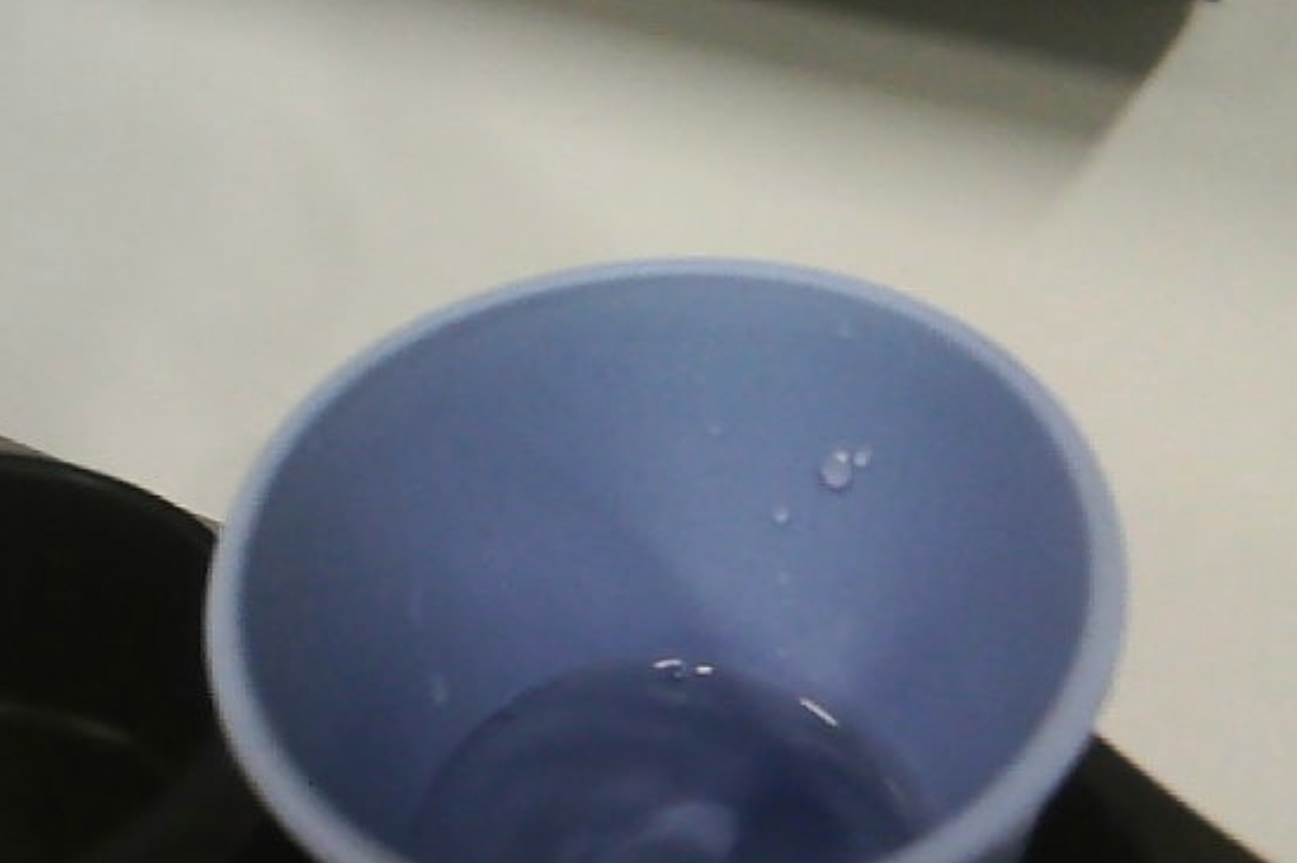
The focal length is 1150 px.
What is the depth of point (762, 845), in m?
0.157
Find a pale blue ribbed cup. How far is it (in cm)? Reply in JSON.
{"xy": [560, 477], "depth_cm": 15.0}
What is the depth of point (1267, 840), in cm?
43.9
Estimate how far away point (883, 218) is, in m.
0.400
